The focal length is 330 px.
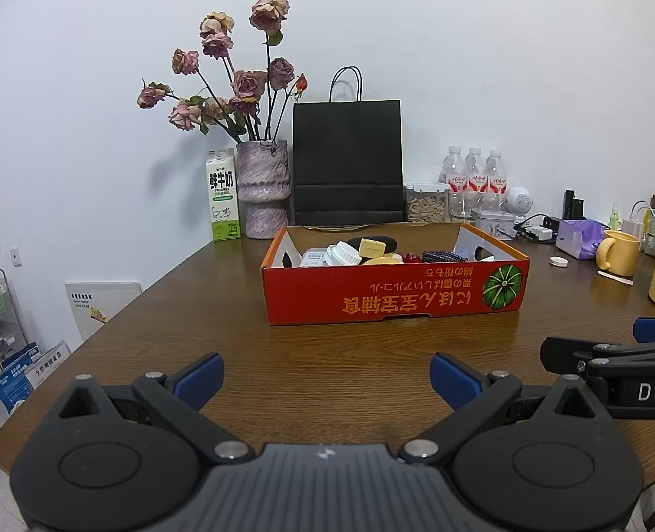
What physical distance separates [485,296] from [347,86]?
675 millimetres

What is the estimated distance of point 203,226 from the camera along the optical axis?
0.923 meters

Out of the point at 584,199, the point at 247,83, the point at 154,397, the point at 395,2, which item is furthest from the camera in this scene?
the point at 584,199

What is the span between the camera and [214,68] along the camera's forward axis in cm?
76.9

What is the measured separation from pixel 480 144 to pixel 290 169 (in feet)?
1.751

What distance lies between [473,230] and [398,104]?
0.357m

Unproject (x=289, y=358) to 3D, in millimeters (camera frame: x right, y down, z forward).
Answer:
(-39, 94, 318)

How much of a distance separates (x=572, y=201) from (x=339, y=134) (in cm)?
74.4

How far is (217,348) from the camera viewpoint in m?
0.337

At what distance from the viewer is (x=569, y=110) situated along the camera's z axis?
0.727 metres

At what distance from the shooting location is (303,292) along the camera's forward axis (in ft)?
1.189

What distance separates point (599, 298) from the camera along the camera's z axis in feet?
1.280

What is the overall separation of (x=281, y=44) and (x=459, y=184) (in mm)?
619

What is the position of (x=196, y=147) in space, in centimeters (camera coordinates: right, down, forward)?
(-38.1, -34.7, 84.8)

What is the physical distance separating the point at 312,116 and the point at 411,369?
0.631 metres

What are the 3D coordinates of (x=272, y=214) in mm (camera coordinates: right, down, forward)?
(-137, -128, 789)

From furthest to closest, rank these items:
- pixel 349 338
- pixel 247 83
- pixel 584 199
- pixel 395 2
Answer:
1. pixel 584 199
2. pixel 395 2
3. pixel 247 83
4. pixel 349 338

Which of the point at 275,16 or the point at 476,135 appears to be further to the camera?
the point at 476,135

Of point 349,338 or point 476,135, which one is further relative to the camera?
point 476,135

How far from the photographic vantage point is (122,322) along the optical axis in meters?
0.393

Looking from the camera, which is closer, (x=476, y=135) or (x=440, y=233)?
(x=440, y=233)

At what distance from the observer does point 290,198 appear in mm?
812

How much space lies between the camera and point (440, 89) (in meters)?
0.758
